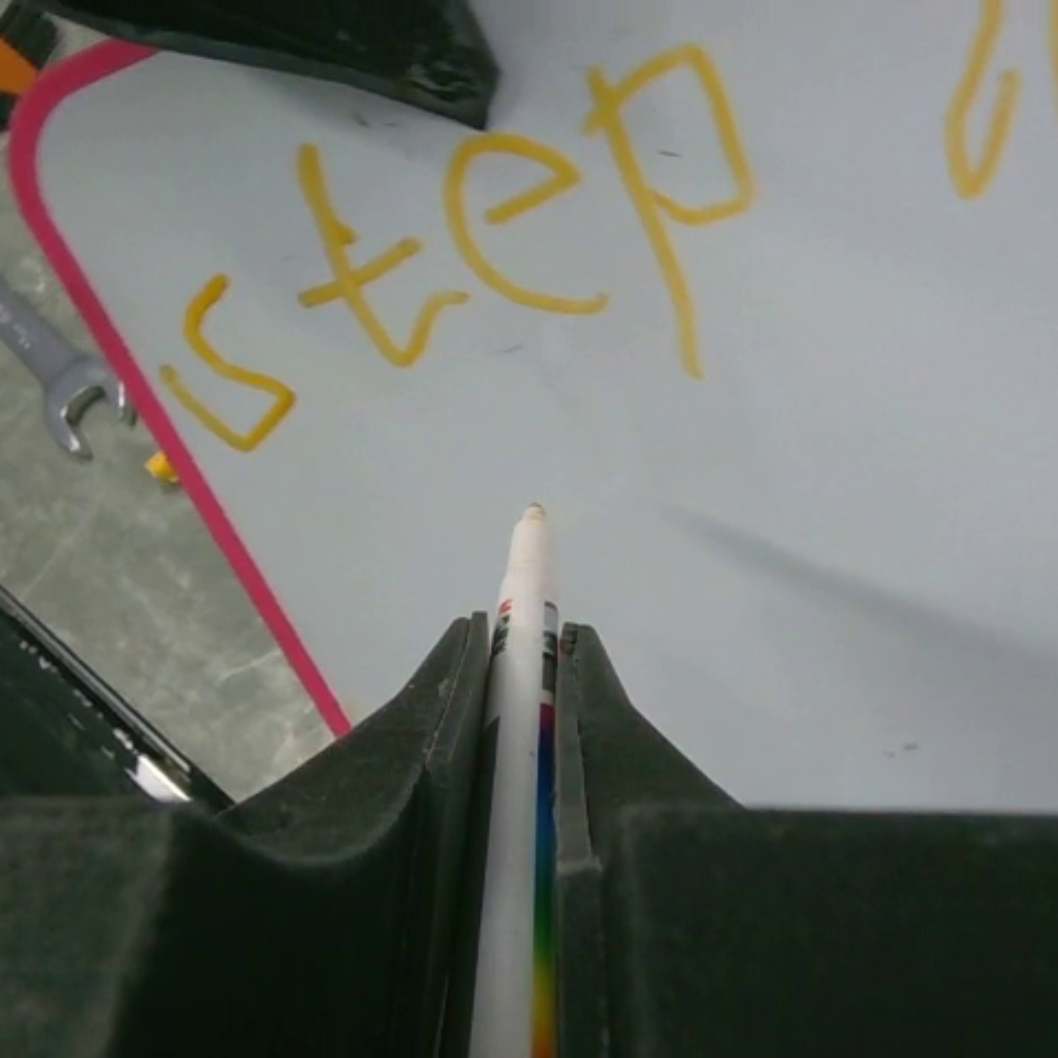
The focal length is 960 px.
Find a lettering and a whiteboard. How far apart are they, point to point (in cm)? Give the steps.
Lettering: pixel (686, 56), depth: about 18.9 cm
Whiteboard: pixel (970, 402), depth: about 21.9 cm
Difference in the image plane: about 9.5 cm
Depth difference = 21.9 - 18.9 = 3.0 cm
Straight-line distance = sqrt(difference in the image plane^2 + depth difference^2) = sqrt(9.5^2 + 3.0^2) = 10.0 cm
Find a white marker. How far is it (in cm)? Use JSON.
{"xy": [523, 649], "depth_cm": 13.5}
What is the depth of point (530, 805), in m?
0.10
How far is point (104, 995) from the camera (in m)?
0.03
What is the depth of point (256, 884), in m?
0.04
